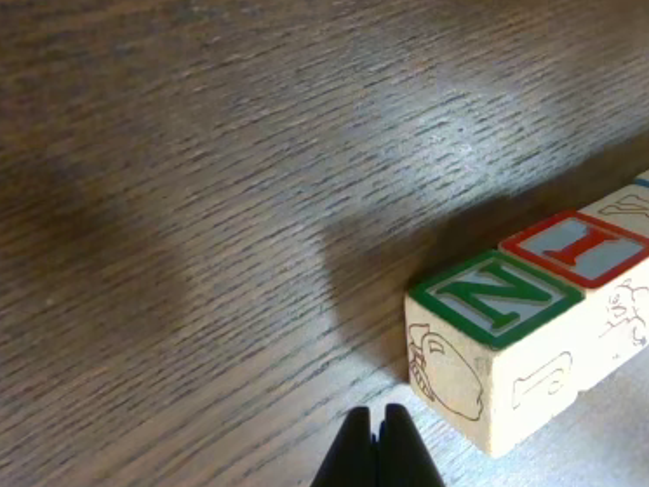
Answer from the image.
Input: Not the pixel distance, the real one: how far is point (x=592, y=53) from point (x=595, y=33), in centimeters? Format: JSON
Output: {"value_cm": 0.5}
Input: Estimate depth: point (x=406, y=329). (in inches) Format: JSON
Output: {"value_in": 5.4}
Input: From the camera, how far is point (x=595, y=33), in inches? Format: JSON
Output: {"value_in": 5.3}
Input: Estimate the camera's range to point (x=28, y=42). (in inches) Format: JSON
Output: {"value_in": 3.1}
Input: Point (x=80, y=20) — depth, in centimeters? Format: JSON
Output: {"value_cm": 8.0}
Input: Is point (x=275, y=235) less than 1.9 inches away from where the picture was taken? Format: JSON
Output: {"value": false}
